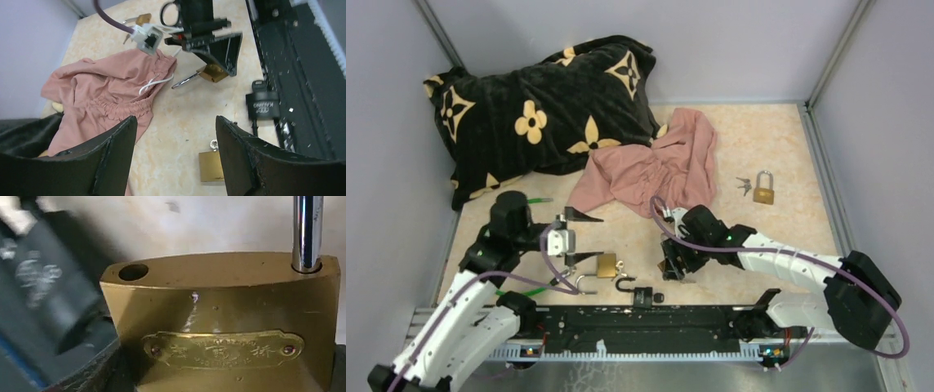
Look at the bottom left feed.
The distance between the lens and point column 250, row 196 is 16.3 centimetres.
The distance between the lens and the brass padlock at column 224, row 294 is 11.7 centimetres.
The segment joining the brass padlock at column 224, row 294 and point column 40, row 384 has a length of 18.8 centimetres.
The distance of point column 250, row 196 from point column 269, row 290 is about 6.1 centimetres.
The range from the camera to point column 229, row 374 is 13.1 centimetres.
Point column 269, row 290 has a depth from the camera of 11.5 centimetres.
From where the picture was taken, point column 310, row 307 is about 11.7 centimetres away.
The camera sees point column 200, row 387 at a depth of 13.6 centimetres.
